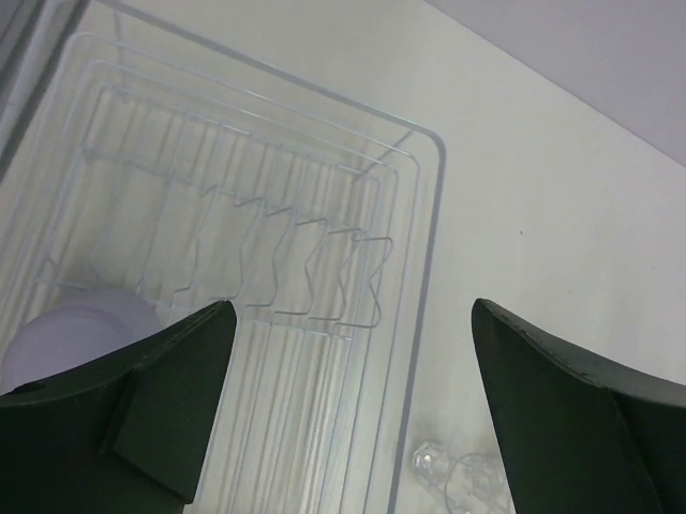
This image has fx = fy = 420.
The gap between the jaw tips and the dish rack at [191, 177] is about 30 centimeters.
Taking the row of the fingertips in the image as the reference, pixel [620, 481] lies below it.
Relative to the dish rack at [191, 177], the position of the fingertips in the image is lower.
